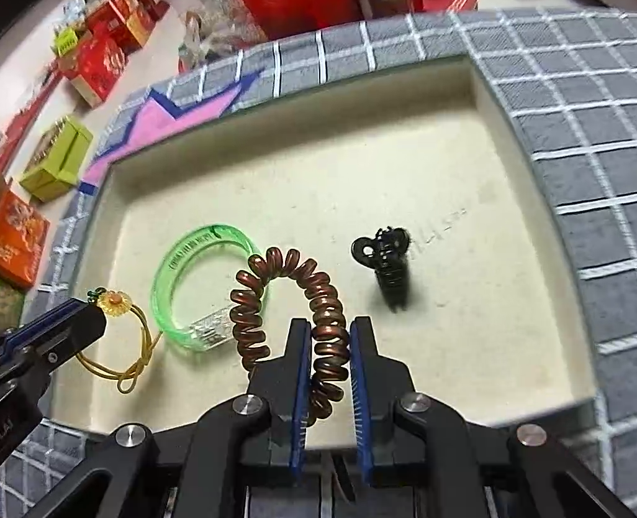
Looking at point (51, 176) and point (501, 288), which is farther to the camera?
point (51, 176)

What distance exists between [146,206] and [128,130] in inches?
5.17

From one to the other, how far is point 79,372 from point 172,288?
0.093 meters

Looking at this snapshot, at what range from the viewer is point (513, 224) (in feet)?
0.598

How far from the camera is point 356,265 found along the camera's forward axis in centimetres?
20.0

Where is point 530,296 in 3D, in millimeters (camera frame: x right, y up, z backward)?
(101, -19, -163)

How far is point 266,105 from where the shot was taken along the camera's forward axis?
243mm

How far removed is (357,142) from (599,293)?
0.567ft

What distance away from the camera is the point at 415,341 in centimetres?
17.2

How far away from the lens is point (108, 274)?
264 mm

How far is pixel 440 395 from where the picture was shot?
15.7 centimetres

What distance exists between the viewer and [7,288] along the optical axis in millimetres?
1137

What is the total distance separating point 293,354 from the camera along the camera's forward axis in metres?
0.099

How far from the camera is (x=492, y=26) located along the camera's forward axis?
26.0 centimetres

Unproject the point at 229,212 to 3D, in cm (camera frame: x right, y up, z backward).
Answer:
(-6.0, 3.1, -24.9)

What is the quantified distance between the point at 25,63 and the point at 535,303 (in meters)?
2.689

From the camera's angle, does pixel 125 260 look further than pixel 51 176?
No

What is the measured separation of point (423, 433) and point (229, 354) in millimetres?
150

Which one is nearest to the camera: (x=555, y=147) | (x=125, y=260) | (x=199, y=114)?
(x=555, y=147)

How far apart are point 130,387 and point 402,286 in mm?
177

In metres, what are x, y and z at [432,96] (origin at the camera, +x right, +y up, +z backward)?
(0.075, 0.106, -0.228)

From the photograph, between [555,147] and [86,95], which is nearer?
[555,147]

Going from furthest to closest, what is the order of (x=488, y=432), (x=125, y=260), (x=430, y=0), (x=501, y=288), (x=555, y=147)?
(x=430, y=0) → (x=125, y=260) → (x=555, y=147) → (x=501, y=288) → (x=488, y=432)
